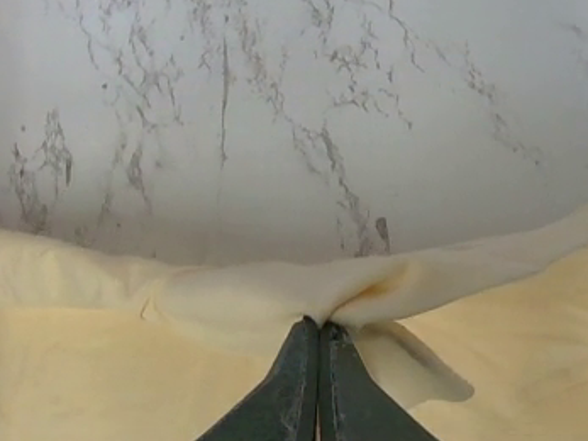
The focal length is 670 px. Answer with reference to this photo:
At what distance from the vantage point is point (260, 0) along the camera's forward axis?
0.442 m

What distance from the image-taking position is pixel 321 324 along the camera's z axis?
14.8 cm

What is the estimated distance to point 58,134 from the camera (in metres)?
0.511

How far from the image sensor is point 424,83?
1.262ft

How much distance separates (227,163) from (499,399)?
0.223 metres

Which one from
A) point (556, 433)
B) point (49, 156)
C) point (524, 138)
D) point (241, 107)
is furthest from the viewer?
point (49, 156)

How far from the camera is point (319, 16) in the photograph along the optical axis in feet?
1.379

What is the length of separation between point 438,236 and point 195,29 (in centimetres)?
22.3

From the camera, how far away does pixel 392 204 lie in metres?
0.385

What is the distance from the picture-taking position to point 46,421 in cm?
48.7

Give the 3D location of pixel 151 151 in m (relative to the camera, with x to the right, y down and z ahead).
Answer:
(-0.098, -0.047, 0.469)

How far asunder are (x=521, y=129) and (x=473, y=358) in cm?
12.7

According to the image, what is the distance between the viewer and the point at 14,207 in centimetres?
52.3

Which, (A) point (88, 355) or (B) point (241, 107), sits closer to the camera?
(B) point (241, 107)

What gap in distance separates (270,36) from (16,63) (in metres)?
0.230

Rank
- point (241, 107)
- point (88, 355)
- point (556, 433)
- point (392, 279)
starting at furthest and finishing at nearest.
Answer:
point (88, 355)
point (241, 107)
point (556, 433)
point (392, 279)

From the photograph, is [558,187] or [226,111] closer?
[558,187]

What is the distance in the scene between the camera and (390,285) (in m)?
0.161

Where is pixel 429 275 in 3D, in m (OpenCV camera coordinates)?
(0.034, 0.014, 0.166)

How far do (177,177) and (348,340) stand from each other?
34.2cm

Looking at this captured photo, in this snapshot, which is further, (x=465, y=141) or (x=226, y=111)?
(x=226, y=111)

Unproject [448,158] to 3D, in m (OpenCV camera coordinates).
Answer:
(0.088, -0.035, 0.373)

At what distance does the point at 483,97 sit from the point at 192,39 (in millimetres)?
207
